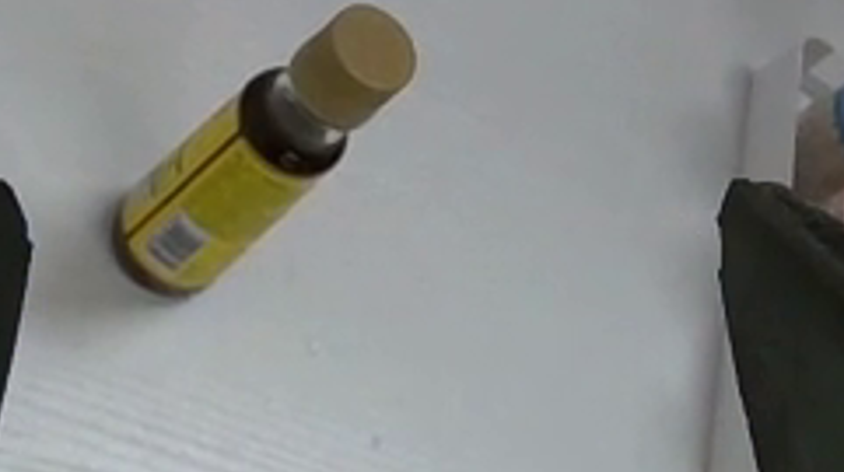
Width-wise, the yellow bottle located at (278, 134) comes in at 3.5 cm.
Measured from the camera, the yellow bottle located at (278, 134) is 40.3 cm away.
